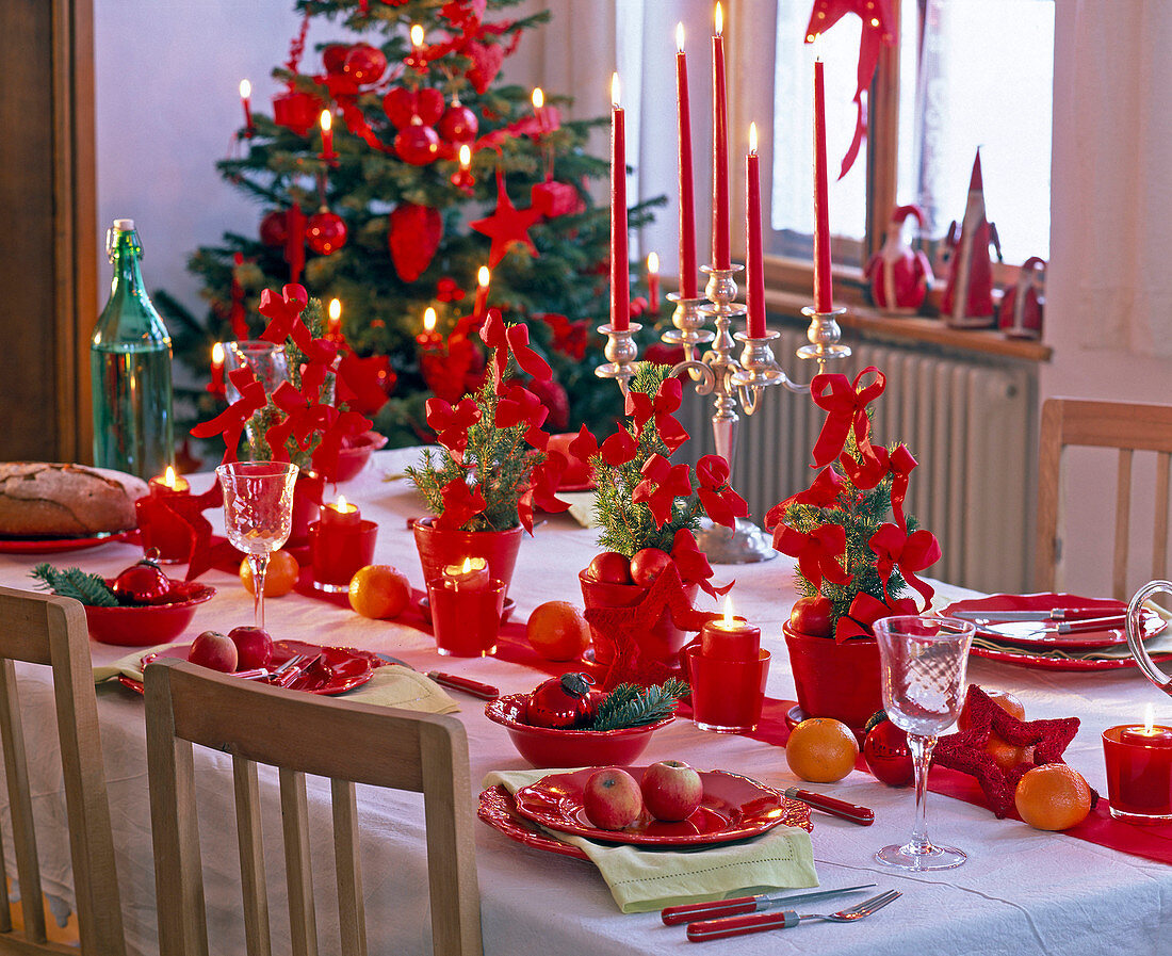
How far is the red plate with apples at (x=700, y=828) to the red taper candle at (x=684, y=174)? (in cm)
78
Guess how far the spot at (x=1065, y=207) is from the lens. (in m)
3.46
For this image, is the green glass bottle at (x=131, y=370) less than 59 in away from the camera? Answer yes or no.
no
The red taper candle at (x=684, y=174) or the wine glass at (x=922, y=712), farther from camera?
red taper candle
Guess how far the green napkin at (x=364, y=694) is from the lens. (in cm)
191
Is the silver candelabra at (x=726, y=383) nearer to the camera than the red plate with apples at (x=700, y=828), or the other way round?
red plate with apples
